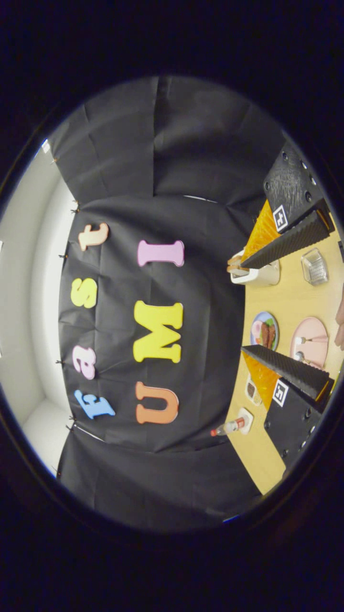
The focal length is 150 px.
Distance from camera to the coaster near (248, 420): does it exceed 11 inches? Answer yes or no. Yes
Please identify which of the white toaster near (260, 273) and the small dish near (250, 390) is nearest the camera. The white toaster
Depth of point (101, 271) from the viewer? 34.1 inches
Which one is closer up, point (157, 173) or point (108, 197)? Point (157, 173)
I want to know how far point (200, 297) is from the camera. 33.9 inches
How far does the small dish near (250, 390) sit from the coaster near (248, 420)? 6.4 inches
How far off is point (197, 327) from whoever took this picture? 33.4 inches
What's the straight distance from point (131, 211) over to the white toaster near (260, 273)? 37.3 inches
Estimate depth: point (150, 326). 33.2 inches
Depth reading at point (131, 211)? 34.3 inches
